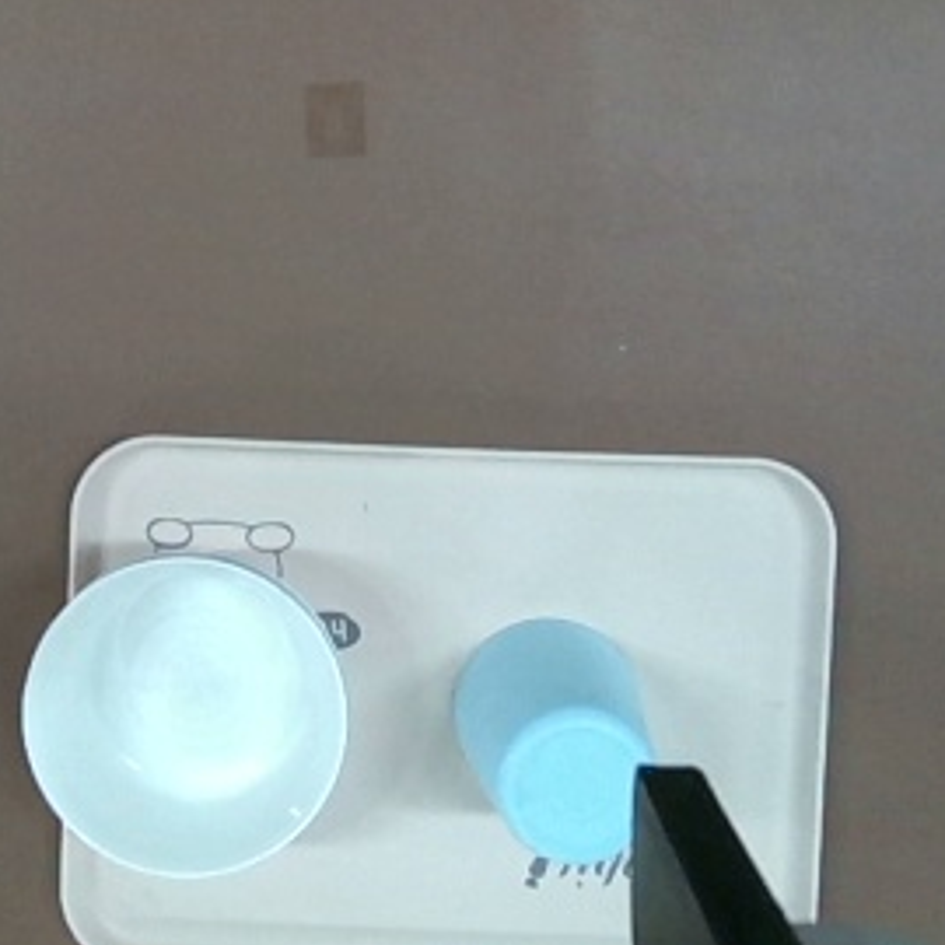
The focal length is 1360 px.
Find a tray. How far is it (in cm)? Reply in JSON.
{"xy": [733, 589], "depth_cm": 54.6}
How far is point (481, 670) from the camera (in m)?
0.527
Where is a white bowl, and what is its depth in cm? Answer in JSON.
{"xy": [190, 715], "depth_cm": 53.4}
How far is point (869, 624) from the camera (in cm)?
54.8
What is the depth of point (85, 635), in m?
0.510
